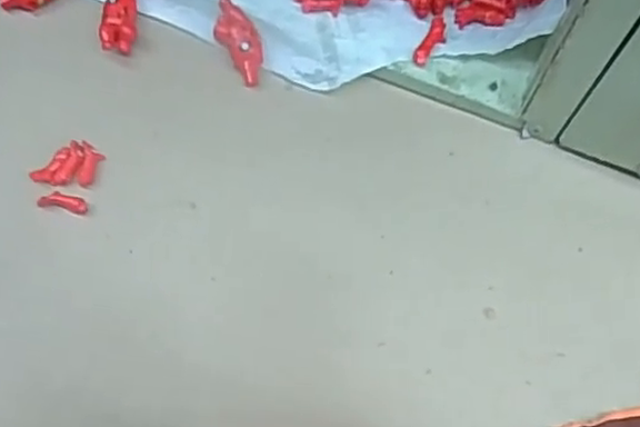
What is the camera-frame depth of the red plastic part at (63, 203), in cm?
34.5
